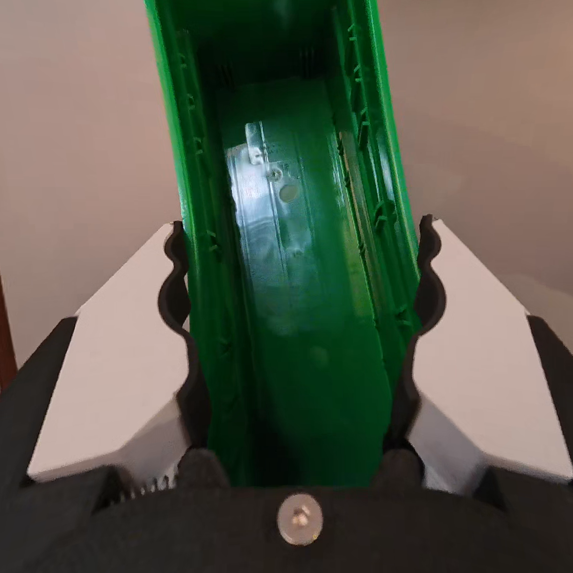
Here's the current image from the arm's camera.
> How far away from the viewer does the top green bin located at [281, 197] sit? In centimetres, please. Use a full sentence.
The depth of the top green bin located at [281, 197] is 23.0cm.
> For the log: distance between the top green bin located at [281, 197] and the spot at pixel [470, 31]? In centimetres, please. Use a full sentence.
Between the top green bin located at [281, 197] and the spot at pixel [470, 31], the distance is 31.0cm.
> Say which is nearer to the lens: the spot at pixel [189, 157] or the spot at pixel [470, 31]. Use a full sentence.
In the depth comparison of the spot at pixel [189, 157] and the spot at pixel [470, 31], the closer one is the spot at pixel [189, 157].
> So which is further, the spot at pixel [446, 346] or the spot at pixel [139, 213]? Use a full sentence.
In terms of distance to the camera, between the spot at pixel [446, 346] and the spot at pixel [139, 213] the larger belongs to the spot at pixel [139, 213].
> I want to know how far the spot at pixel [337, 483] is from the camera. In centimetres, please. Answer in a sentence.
The camera's distance to the spot at pixel [337, 483] comes out to 20.9cm.
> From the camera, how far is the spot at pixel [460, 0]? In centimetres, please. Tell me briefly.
The spot at pixel [460, 0] is at a depth of 35.9cm.
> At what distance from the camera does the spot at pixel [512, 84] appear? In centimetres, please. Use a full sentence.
Along the camera's viewing axis, the spot at pixel [512, 84] is 35.3cm out.
